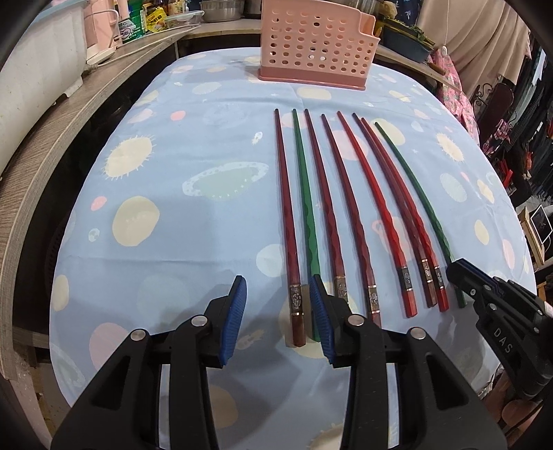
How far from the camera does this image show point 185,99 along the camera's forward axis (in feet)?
0.783

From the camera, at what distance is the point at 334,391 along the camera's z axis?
10.2 centimetres

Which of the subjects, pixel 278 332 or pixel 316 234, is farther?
pixel 316 234

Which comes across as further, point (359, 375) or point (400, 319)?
point (400, 319)

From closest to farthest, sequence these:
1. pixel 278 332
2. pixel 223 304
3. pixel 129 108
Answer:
pixel 223 304, pixel 278 332, pixel 129 108

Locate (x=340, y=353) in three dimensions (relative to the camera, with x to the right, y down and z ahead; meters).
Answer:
(0.023, 0.046, 0.064)

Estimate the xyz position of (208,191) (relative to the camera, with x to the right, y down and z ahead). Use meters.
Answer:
(-0.056, -0.027, 0.166)

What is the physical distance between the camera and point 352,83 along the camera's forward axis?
0.285 m

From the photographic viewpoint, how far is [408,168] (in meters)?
0.199

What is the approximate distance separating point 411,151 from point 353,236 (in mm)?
164

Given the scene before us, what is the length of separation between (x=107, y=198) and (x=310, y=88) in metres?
0.300

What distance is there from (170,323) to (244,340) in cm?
5.0

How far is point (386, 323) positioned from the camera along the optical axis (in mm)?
125

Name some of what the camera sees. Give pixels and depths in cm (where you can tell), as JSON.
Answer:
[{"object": "blue planet-print tablecloth", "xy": [166, 242], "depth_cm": 14.2}, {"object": "white bin", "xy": [35, 52]}, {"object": "wooden counter", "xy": [52, 145]}]

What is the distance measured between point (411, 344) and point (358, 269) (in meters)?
0.088

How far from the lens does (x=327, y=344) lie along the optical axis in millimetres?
74

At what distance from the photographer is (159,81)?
275 mm

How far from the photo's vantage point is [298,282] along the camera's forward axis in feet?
0.446
